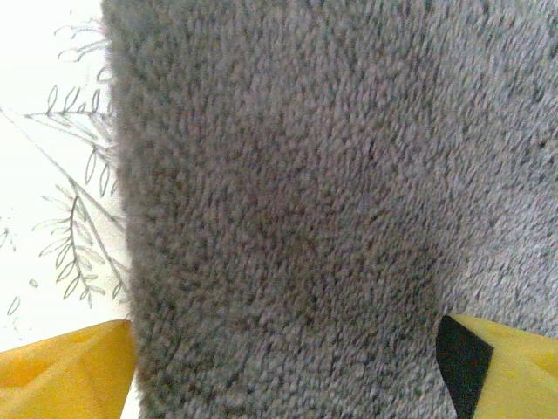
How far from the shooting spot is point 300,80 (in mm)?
95

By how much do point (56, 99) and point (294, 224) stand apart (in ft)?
0.243

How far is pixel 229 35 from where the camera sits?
9.1 cm

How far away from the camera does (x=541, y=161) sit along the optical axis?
0.113 metres

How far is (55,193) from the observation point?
0.320 ft

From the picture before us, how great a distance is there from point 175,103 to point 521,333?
0.103m

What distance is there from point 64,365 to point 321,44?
0.098 meters

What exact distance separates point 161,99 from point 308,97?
0.040 m

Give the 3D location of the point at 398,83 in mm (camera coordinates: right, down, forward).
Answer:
(35, -37, 100)

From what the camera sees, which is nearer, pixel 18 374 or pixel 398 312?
pixel 18 374

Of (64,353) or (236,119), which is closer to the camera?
(64,353)

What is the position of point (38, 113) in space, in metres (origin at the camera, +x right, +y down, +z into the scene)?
(-0.066, -0.026, 0.091)

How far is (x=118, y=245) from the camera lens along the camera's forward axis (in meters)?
0.108

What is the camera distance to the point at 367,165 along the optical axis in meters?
0.102

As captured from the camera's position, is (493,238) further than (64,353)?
Yes

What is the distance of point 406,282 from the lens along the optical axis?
0.110 m

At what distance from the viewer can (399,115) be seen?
3.99 inches

